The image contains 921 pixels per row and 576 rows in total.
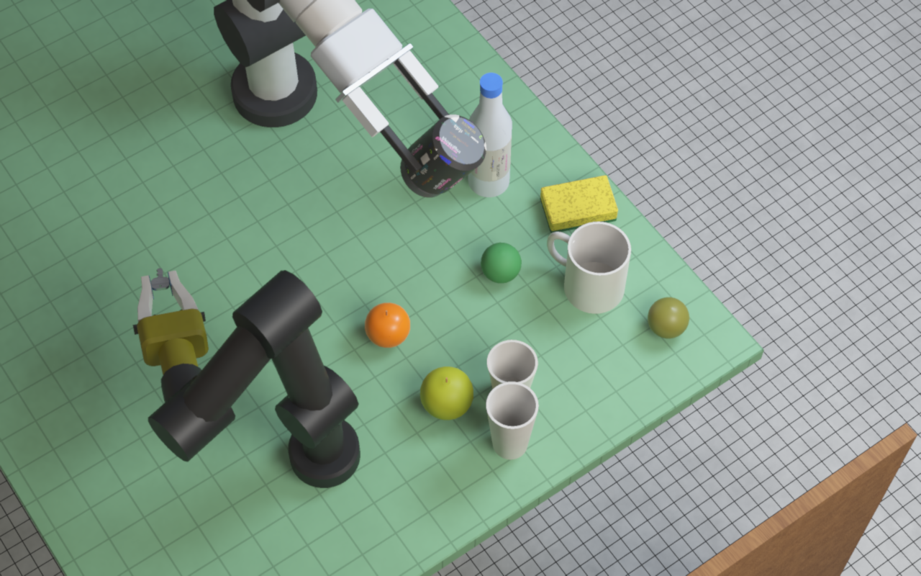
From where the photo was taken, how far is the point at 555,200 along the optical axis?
2.337 metres

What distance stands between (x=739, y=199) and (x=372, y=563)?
136.2cm

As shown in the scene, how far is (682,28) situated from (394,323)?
1420 mm

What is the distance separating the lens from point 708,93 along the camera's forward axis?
3.298 metres

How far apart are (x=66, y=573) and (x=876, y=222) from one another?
1738 millimetres

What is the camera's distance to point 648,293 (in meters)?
2.292

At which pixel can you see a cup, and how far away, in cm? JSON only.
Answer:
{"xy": [511, 363], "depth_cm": 219.5}

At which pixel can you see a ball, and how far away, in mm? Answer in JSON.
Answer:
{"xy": [668, 317], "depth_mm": 2211}

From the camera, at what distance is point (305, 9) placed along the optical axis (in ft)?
6.380

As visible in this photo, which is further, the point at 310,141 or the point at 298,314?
the point at 310,141

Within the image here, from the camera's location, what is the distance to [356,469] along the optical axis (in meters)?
2.151

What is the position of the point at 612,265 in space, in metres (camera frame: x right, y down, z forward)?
(0.212, -0.032, 2.302)

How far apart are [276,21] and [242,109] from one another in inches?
7.52

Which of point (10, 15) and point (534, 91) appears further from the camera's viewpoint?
point (534, 91)

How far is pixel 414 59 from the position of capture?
2.005 meters

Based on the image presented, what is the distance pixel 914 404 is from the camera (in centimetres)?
294.5

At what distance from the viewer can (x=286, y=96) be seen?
242.2cm

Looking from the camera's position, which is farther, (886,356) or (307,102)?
(886,356)

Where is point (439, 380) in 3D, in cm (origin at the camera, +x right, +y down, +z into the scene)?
(-2.8, 12.1, 215.1)
